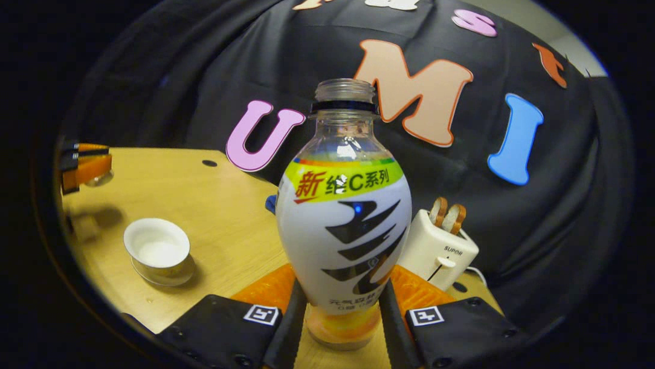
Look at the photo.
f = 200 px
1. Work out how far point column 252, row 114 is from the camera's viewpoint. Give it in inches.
28.6
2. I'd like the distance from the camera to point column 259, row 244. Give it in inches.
13.7
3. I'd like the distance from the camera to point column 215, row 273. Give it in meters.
0.223
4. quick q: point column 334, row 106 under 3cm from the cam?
No
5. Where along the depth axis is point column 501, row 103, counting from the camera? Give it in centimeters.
36.5
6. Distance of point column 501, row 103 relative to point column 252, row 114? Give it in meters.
0.933
